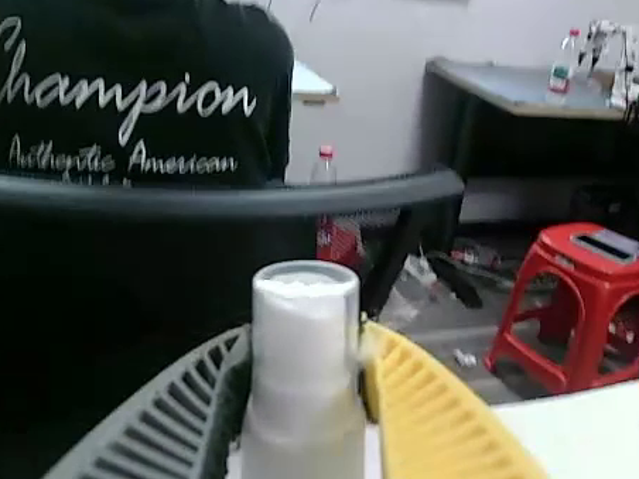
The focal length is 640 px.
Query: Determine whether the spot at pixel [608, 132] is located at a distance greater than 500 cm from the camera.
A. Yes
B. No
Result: B
